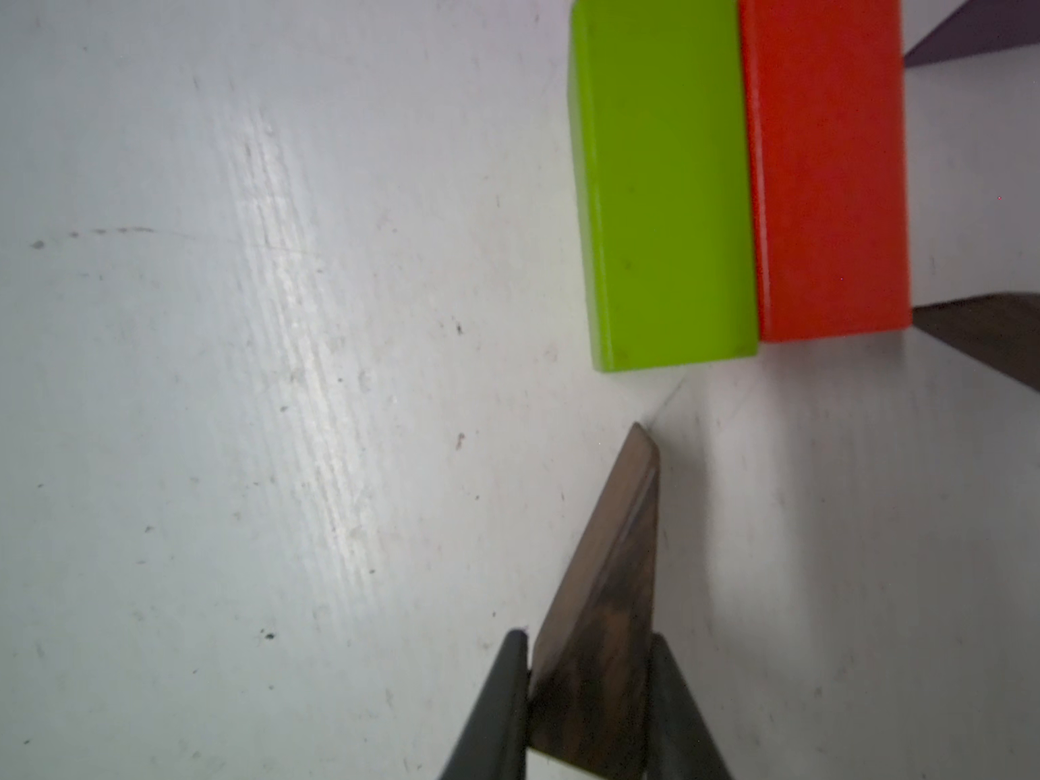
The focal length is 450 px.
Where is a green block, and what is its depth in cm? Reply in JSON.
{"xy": [656, 79], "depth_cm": 8.4}
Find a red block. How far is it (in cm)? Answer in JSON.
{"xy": [823, 48], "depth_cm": 8.5}
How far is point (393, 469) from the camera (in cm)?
11.4
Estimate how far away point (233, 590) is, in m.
0.114
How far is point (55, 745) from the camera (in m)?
0.114
